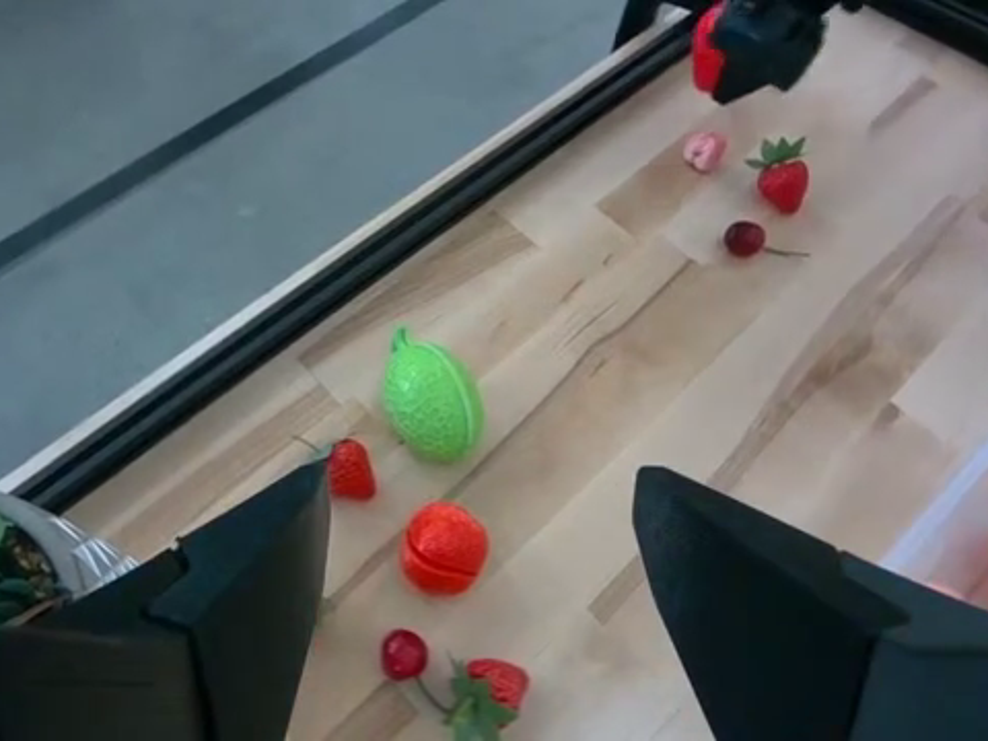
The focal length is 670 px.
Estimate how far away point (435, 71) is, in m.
1.76
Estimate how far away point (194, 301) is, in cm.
143.1
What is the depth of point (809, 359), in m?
0.41
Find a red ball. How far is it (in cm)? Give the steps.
Position in the image: (443, 550)
Edge pixels: (445, 503), (445, 595)
Apparent size = 595 − 503 = 92 px
Real size ≈ 4.4 cm
Depth = focal length × real size ÷ apparent size = 670 × 4.4 ÷ 92 = 32.0 cm
